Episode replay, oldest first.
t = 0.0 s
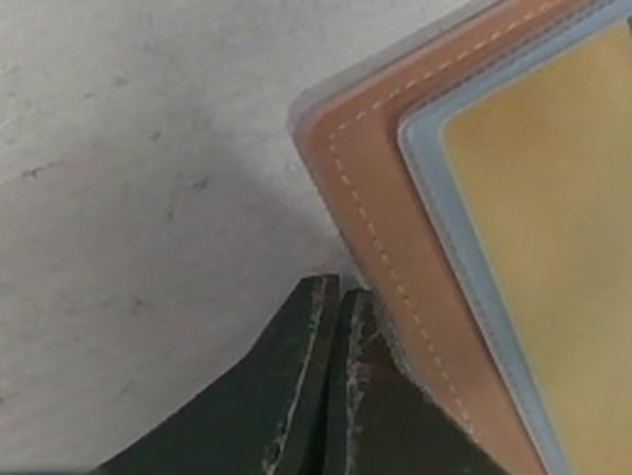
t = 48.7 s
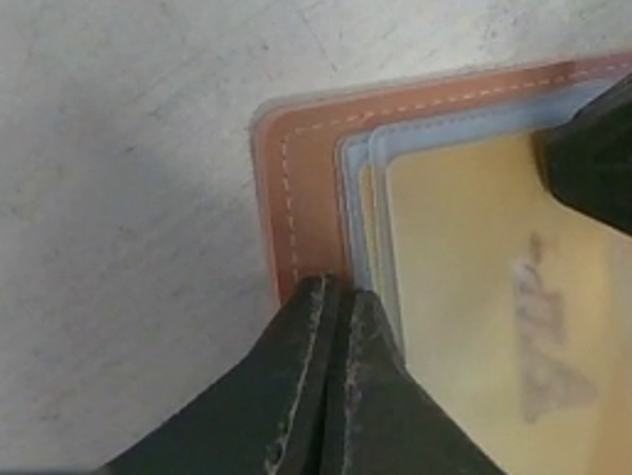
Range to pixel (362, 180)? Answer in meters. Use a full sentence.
The estimated depth of pixel (362, 180) from the camera is 0.153 m.
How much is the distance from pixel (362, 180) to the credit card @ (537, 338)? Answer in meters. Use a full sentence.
Measured in 3D, the distance from pixel (362, 180) to the credit card @ (537, 338) is 0.046 m.
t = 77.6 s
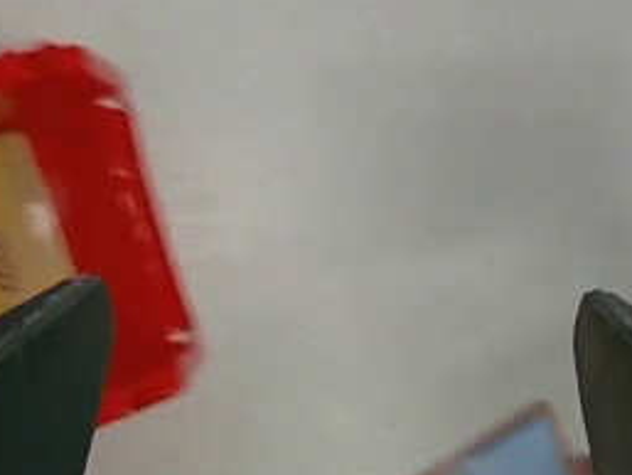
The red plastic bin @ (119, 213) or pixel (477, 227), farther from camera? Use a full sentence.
Comparing how far the red plastic bin @ (119, 213) and pixel (477, 227) are from the camera, the farther is pixel (477, 227).
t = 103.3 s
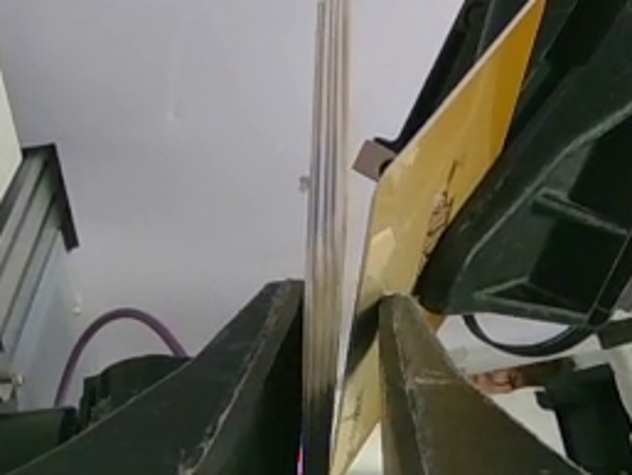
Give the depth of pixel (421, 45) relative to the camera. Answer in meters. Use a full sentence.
Seen from the camera, pixel (421, 45) lies at a depth of 0.756 m.
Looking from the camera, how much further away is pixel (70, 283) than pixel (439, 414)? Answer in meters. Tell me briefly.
The extra depth of pixel (70, 283) over pixel (439, 414) is 0.724 m.
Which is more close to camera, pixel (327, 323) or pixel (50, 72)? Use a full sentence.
Comparing pixel (327, 323) with pixel (50, 72), the nearer to the camera is pixel (327, 323).
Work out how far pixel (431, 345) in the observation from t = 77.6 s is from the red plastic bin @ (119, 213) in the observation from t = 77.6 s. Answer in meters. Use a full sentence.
The 3D distance between pixel (431, 345) in the observation from t = 77.6 s and the red plastic bin @ (119, 213) in the observation from t = 77.6 s comes to 0.206 m.
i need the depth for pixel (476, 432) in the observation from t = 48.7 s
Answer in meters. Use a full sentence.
Measured from the camera, pixel (476, 432) in the observation from t = 48.7 s is 0.171 m away.
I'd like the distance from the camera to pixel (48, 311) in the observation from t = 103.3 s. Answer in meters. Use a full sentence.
Pixel (48, 311) in the observation from t = 103.3 s lies at roughly 0.740 m from the camera.
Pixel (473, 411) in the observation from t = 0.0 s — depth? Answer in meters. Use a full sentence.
Pixel (473, 411) in the observation from t = 0.0 s lies at roughly 0.161 m from the camera.
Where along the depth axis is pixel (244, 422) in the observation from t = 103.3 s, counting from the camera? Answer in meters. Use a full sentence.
By my estimate, pixel (244, 422) in the observation from t = 103.3 s is 0.094 m from the camera.
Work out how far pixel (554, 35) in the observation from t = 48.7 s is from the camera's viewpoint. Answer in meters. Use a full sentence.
The depth at pixel (554, 35) in the observation from t = 48.7 s is 0.162 m.
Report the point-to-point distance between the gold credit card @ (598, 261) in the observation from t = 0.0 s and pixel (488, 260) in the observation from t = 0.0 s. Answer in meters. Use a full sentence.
The Euclidean distance from the gold credit card @ (598, 261) in the observation from t = 0.0 s to pixel (488, 260) in the observation from t = 0.0 s measures 0.020 m.
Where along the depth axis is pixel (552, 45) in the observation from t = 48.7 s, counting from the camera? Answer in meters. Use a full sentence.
Relative to the camera, pixel (552, 45) in the observation from t = 48.7 s sits at a depth of 0.162 m.
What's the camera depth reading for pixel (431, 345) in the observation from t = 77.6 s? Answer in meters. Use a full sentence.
The camera's distance to pixel (431, 345) in the observation from t = 77.6 s comes out to 0.506 m.
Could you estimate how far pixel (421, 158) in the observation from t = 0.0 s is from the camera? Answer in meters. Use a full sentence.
Along the camera's viewing axis, pixel (421, 158) in the observation from t = 0.0 s is 0.144 m out.
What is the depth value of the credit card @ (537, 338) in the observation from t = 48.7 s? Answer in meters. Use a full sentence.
Measured from the camera, the credit card @ (537, 338) in the observation from t = 48.7 s is 0.172 m away.
